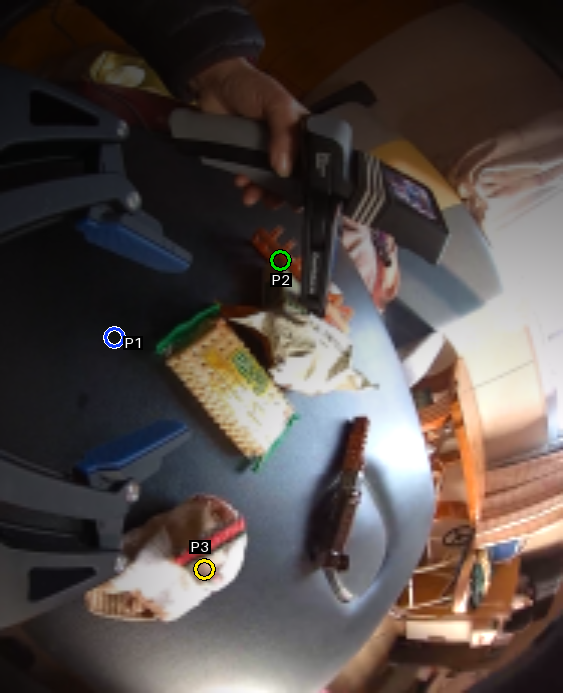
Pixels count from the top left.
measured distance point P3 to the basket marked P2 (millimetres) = 245
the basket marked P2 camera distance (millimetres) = 244
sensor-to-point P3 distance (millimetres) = 87
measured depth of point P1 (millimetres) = 147
